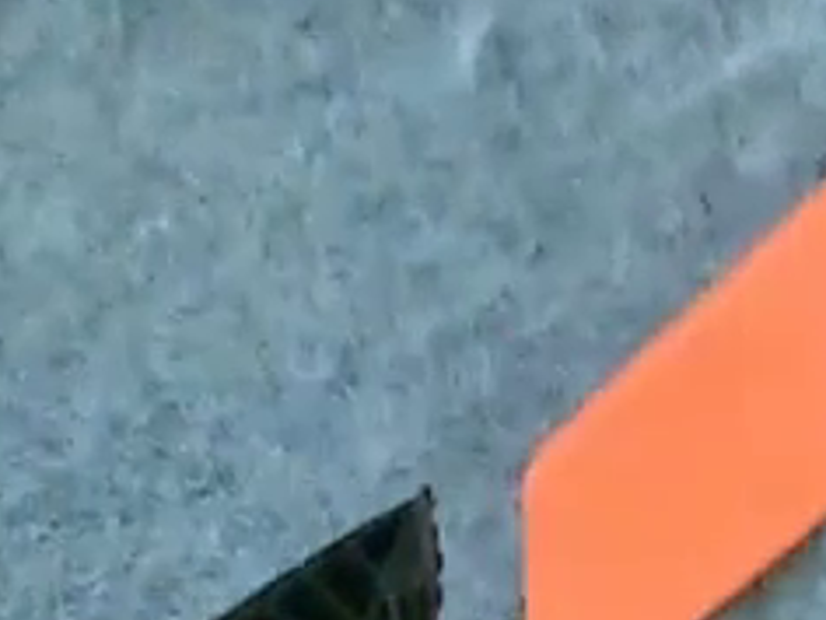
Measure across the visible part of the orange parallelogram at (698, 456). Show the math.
Actual span ≈ 2.6 cm
Edge pixels: (619, 371), (785, 551)
Span in the image = sqrt((785 - 619)^2 + (551 - 371)^2) = 245 px
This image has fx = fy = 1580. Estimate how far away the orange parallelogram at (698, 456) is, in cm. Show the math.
Distance from the camera = focal length * actual span / span in the image = 1580 * 2.6 / 245 = 16.8 cm
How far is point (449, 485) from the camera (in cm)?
18.0
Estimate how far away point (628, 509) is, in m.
0.168
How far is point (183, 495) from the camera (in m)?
0.185
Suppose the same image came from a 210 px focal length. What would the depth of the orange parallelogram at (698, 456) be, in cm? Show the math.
Distance from the camera = focal length * actual span / span in the image = 210 * 2.6 / 245 = 2.2 cm
